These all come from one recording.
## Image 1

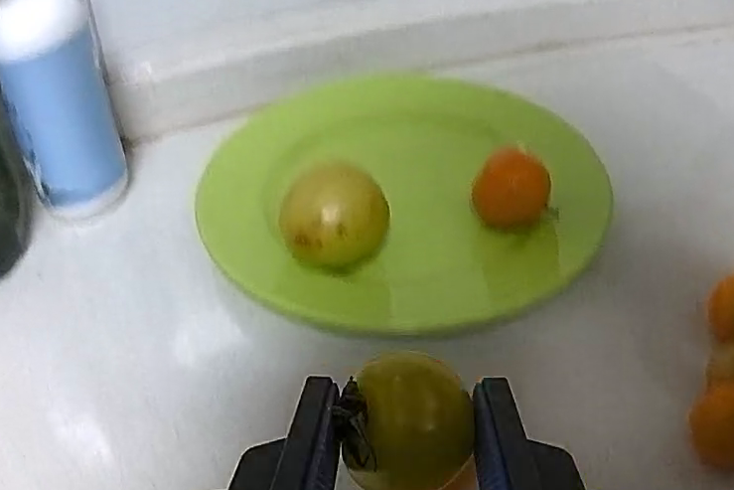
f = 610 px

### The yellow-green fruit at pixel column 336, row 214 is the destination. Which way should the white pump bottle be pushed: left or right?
right

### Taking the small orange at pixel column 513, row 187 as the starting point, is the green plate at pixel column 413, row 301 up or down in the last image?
down

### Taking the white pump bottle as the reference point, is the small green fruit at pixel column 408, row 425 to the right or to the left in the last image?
right

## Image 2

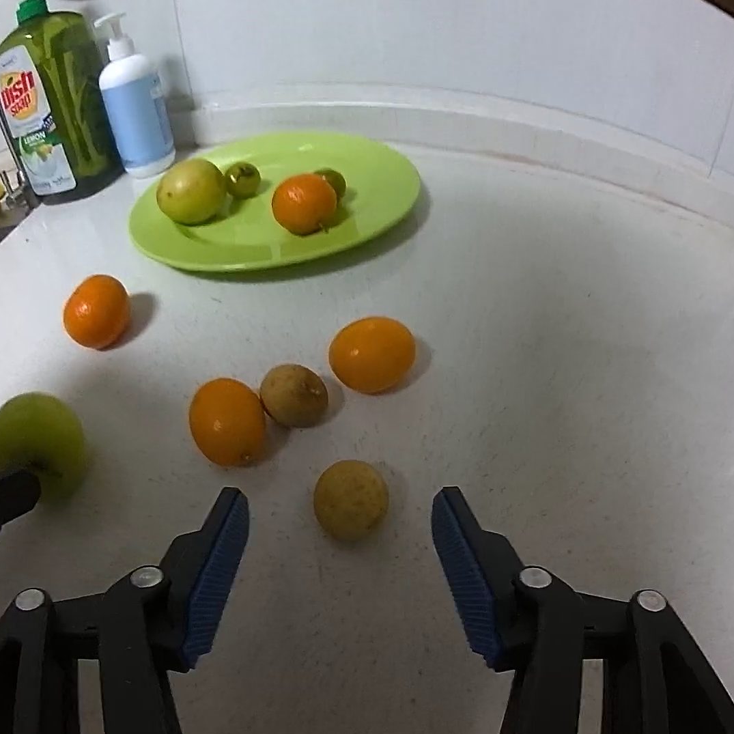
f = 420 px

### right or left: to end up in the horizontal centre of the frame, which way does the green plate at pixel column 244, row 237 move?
right

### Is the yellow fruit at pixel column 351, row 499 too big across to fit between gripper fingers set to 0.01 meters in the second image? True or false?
true

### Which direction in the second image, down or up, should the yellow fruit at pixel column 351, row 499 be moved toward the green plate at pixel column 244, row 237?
up

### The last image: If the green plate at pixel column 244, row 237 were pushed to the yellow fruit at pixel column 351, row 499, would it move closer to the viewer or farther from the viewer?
closer

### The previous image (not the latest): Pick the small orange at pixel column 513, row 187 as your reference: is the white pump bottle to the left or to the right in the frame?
left

